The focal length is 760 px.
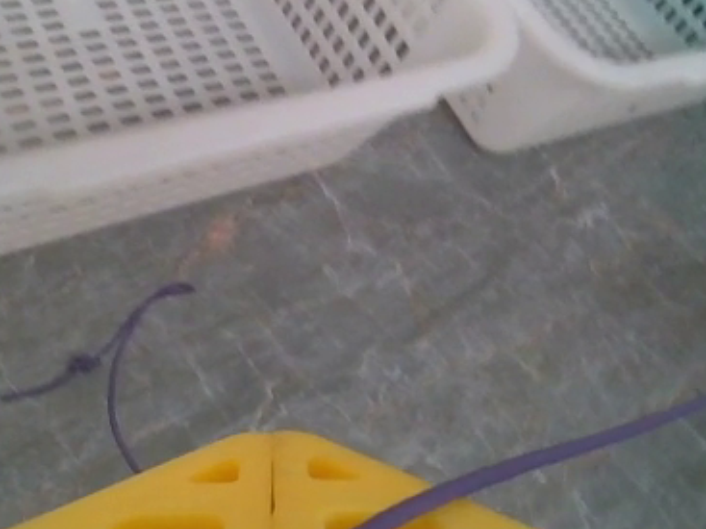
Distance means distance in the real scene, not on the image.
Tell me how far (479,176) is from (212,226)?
5.94 inches

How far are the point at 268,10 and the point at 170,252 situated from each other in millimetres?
157

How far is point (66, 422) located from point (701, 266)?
33.3 cm

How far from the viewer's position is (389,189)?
0.381 metres

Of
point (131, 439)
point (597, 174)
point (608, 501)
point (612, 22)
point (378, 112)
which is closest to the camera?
point (378, 112)

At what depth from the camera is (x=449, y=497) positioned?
0.079 metres

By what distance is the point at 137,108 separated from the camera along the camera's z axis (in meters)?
0.344

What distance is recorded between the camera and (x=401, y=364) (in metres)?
0.334

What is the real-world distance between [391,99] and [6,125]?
175 mm

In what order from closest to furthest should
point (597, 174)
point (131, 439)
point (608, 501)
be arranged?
point (131, 439), point (608, 501), point (597, 174)

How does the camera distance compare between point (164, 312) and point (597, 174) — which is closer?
point (164, 312)

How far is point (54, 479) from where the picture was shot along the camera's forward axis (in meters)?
0.261

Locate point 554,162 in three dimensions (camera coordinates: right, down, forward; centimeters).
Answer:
(11.1, -5.7, 43.2)

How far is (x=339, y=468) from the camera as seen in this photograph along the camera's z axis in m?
0.084

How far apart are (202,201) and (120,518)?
27.7 cm

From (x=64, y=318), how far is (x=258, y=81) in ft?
0.523

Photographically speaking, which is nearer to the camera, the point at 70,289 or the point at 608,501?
the point at 70,289

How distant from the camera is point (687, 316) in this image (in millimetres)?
406

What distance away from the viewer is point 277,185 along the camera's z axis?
1.178 feet

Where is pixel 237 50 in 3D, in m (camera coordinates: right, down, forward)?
(-0.060, -0.112, 0.384)

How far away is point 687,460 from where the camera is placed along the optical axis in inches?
14.20

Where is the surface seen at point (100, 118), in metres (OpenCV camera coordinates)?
(-0.116, -0.067, 0.334)
